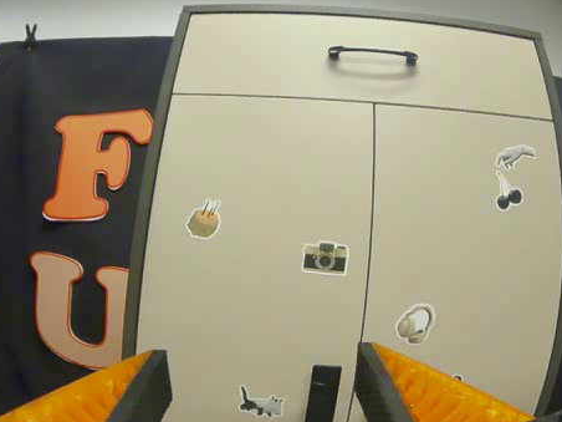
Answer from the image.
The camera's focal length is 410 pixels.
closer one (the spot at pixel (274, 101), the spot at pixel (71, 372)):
spot at pixel (274, 101)
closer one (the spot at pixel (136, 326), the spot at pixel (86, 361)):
spot at pixel (136, 326)
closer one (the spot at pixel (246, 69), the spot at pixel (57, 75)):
spot at pixel (246, 69)
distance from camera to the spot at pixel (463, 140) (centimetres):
43.1
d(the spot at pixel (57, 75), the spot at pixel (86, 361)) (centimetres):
89.1
